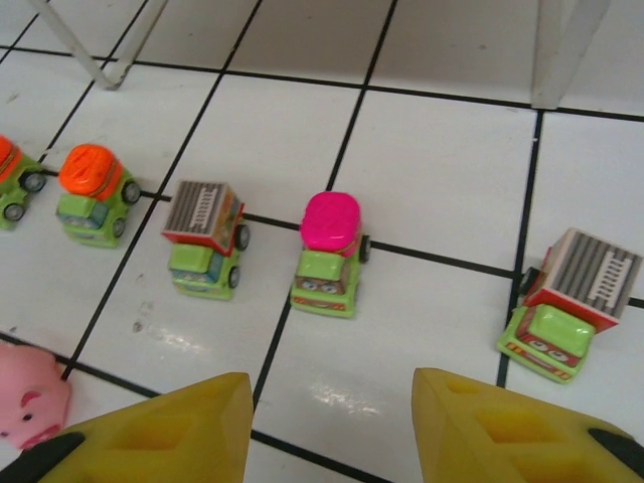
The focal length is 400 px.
From the camera's view, the hand is located, with respect to the pink pig seen at (34, 396), on the right.
Considering only the image's vertical axis, the way the orange-topped truck seen at (102, 188) lies from the pink pig seen at (34, 396) is up.
As viewed by the camera, the orange-topped truck seen at (102, 188) sits, relative to the gripper fingers, on the left.
